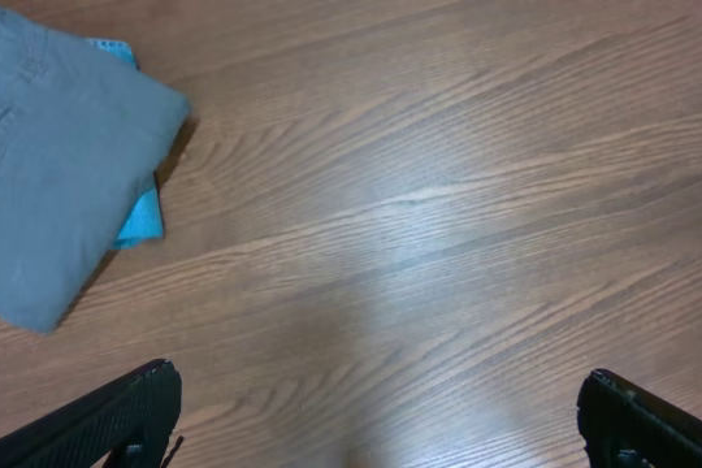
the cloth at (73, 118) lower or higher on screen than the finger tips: Higher.
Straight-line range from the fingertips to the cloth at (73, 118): 45 cm.
